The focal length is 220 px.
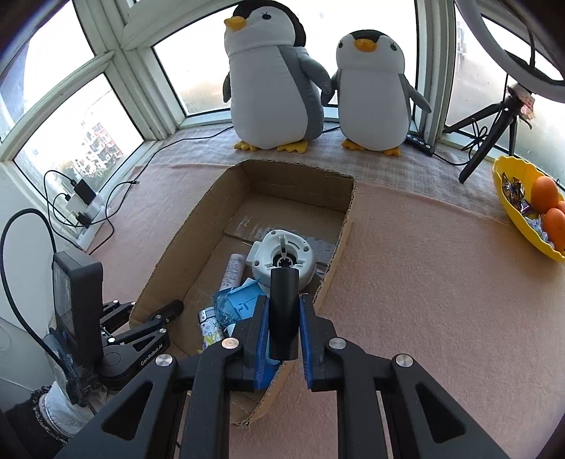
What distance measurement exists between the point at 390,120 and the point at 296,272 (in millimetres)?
298

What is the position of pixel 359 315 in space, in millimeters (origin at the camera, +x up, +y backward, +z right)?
(-72, -209, 78)

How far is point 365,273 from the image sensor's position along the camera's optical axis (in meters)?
0.230

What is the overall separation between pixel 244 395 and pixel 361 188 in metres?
0.302

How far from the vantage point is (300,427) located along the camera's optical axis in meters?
0.159

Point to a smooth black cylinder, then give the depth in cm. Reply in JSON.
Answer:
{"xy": [283, 314], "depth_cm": 11.1}

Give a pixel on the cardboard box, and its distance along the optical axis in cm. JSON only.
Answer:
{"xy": [346, 221], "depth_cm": 19.0}

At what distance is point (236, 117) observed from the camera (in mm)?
352

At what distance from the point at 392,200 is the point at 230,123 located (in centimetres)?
45.0

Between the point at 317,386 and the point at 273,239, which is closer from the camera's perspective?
the point at 317,386

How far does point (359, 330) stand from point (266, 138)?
0.340 metres

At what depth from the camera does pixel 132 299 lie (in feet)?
0.907

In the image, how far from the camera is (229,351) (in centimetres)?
7.2

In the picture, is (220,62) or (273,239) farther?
(220,62)

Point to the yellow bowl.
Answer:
(509,208)

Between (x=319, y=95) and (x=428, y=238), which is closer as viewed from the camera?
(x=428, y=238)

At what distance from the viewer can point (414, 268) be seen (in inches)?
8.64

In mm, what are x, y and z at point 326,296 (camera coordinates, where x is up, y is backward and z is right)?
(-55, -227, 46)

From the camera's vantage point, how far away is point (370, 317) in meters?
0.205

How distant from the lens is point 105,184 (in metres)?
0.468
